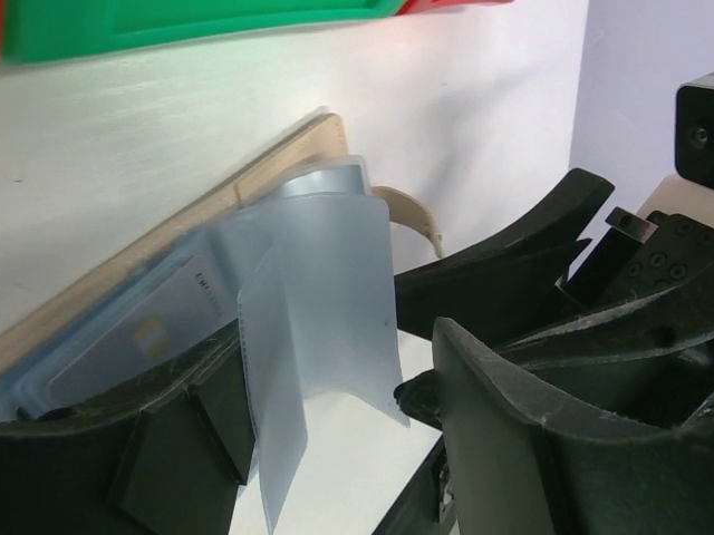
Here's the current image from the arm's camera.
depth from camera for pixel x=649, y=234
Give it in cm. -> 19.8 cm.
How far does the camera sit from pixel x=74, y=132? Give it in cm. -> 11.7 cm.
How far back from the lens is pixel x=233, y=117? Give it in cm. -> 15.4 cm.
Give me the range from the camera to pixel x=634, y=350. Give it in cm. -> 14.4 cm.
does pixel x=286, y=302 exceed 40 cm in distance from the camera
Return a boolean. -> False
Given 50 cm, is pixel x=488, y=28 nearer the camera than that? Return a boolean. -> True
